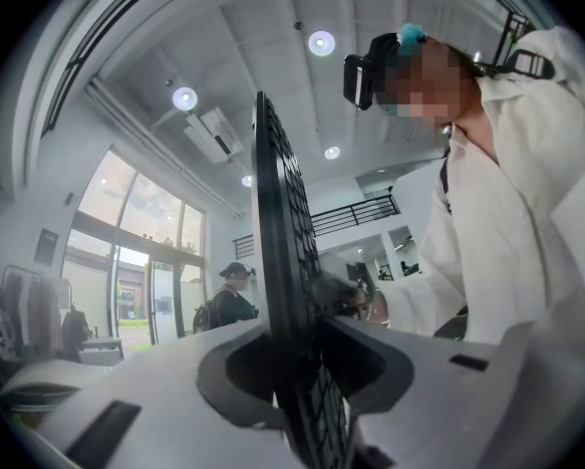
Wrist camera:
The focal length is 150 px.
What distance separates the spot at pixel <198, 183> from the camera (meters)? No need to be exact. 4.2m.
What's the z-distance of the spot at pixel <194, 198> from the camera (meters)? No need to be exact. 4.5m.
Depth to the spot at pixel <307, 177>, please. [meters] No need to be exact. 6.2m.
Give me the depth of the spot at pixel <313, 113>. [meters] No need to be exact. 4.1m.
the depth at the spot at pixel <243, 211> (meters)? No need to be exact. 6.2m.
What's the 3D distance the spot at pixel <399, 227> to the spot at pixel <307, 177> (meters)? No need to be exact. 4.1m.
